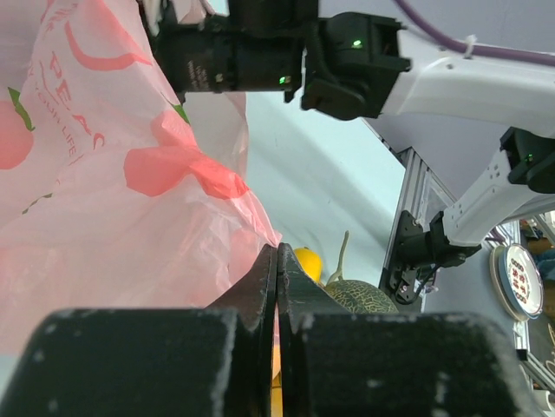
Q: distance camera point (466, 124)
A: 77.4 cm
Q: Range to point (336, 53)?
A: 26.9 cm
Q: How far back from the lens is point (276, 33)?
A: 25.9 cm
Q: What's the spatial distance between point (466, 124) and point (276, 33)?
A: 67.5 cm
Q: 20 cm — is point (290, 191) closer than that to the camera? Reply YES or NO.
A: NO
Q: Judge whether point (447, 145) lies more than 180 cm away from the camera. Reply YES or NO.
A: NO
